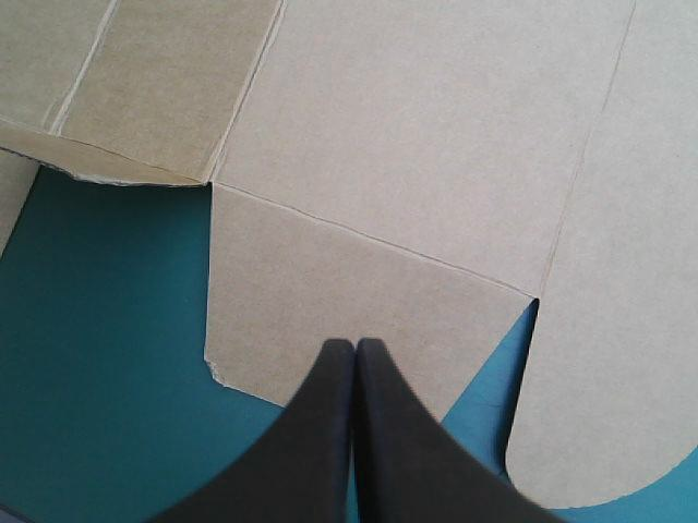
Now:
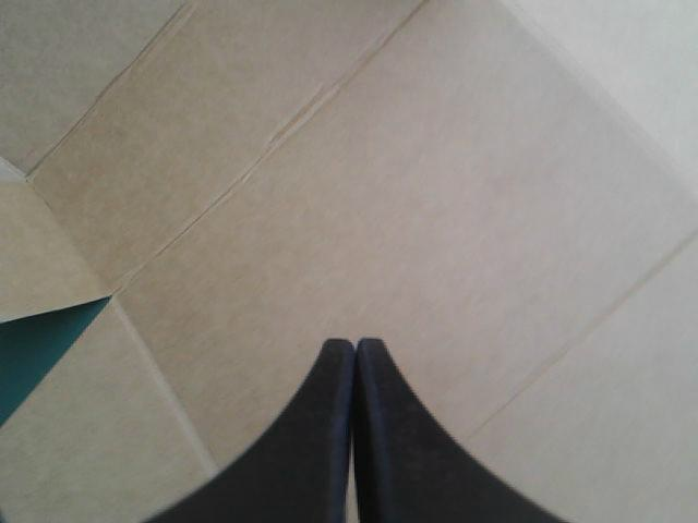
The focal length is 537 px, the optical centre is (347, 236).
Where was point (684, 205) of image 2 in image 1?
out of view
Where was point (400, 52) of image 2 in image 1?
out of view
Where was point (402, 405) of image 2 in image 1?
on the gripper
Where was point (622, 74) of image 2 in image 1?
out of view
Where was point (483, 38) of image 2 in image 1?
out of view
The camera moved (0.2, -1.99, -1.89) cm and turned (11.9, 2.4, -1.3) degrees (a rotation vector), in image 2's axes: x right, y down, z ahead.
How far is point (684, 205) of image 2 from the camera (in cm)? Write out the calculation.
Match in image 1: out of view, so can't triangulate
Estimated depth ≈ 33.9 cm
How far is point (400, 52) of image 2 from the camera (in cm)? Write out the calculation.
Match in image 1: out of view, so can't triangulate
Estimated depth ≈ 37.6 cm
